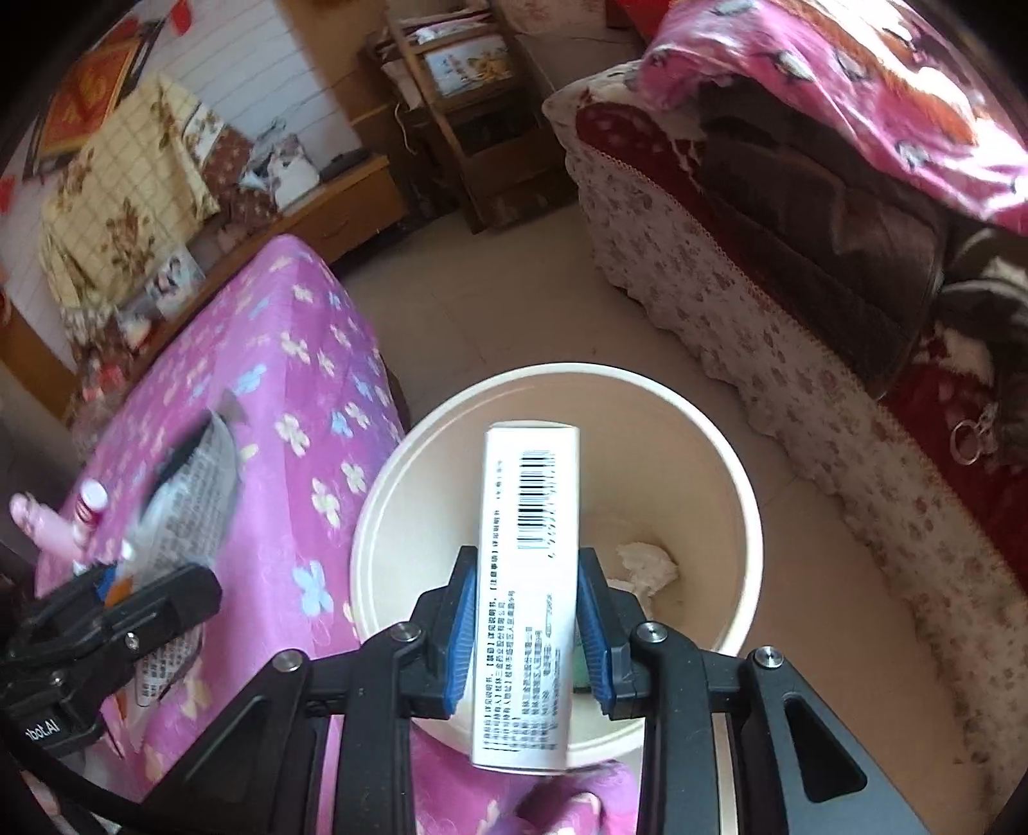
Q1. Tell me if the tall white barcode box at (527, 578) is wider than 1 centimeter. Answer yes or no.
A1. Yes.

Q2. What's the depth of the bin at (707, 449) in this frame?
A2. 22.1 centimeters.

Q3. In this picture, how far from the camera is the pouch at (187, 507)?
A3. 21.6 centimeters.

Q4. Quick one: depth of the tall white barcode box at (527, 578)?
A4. 9.5 centimeters.

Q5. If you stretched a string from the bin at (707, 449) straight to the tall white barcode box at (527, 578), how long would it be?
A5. 17.1 centimeters.

